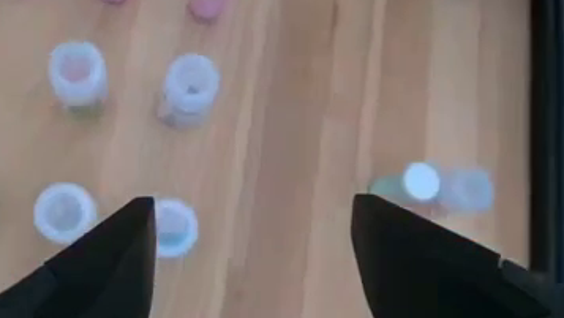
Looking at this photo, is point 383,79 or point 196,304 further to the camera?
point 383,79

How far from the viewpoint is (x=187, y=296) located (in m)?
0.330

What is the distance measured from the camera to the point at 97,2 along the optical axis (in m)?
0.345

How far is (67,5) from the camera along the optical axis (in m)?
0.338

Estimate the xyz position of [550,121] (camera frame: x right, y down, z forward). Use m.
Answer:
(0.230, -0.034, 0.483)

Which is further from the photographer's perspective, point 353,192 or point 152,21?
point 353,192

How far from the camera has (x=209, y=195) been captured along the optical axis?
1.135 feet

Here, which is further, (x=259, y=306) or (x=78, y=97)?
(x=259, y=306)

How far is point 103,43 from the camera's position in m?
0.342

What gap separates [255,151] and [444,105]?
0.582 feet

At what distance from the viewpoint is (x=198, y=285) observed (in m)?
0.333

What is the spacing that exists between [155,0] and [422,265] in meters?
0.324

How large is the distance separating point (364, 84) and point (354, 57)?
2.5cm

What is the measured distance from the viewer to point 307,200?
41.4cm

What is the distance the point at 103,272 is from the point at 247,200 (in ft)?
1.075

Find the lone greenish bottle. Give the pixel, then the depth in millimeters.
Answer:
(424, 185), 378 millimeters

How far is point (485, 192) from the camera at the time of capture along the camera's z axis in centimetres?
39.3

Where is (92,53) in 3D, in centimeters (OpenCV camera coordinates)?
(-10.6, -5.9, 27.7)
